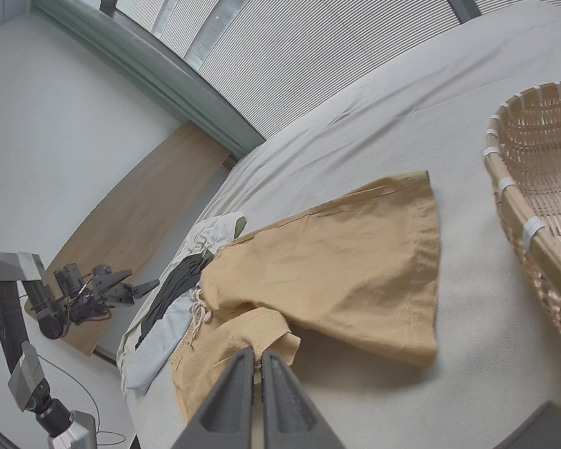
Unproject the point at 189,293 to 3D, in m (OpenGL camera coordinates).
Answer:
(-0.239, -0.181, -0.507)

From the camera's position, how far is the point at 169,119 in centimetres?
128.0

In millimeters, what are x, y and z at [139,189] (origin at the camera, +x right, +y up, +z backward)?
(-769, 208, -1006)

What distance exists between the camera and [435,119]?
0.998 feet

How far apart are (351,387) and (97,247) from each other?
3.744 feet

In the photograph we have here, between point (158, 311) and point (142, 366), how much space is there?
0.17 m

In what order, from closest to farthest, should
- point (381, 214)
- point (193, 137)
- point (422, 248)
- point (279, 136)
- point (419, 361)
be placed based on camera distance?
point (419, 361) < point (422, 248) < point (381, 214) < point (279, 136) < point (193, 137)

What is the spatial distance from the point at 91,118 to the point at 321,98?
4.497 feet

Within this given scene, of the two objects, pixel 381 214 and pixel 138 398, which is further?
pixel 138 398

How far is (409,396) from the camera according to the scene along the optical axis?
0.384ft

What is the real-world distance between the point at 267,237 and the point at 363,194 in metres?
0.19

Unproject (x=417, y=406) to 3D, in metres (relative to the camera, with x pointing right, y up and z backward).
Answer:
(0.106, -0.129, -0.108)

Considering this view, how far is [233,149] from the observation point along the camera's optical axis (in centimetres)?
144.2

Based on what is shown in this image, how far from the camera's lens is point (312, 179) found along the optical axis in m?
0.47

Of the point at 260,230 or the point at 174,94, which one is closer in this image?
the point at 260,230

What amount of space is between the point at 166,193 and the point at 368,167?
110.0 cm

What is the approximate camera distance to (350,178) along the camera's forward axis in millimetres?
372

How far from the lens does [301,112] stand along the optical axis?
1196 mm

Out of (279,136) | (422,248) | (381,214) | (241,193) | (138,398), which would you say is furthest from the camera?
(279,136)

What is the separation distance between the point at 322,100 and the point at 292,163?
72.7cm

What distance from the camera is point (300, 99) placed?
114.1 cm

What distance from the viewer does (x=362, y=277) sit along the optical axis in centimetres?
18.7
